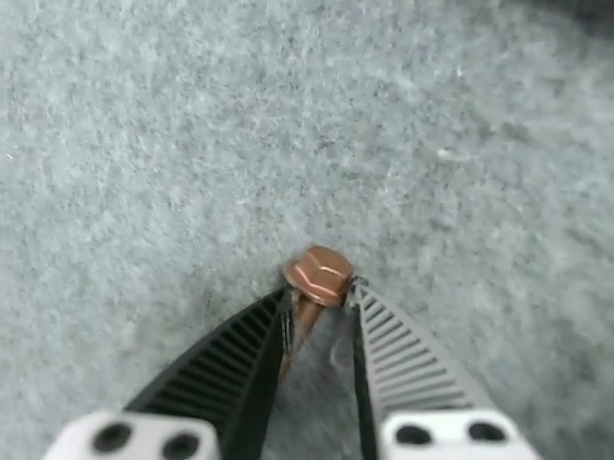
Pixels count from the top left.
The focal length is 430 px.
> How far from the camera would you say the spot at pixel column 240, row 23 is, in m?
Around 0.132 m
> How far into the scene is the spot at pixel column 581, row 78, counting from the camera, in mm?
Around 100 mm
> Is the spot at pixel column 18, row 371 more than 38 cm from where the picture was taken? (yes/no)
No
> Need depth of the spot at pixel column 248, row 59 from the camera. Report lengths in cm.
Around 13.2 cm
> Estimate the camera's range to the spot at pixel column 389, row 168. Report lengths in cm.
Around 11.9 cm
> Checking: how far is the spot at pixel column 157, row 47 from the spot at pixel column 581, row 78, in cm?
Around 12.4 cm
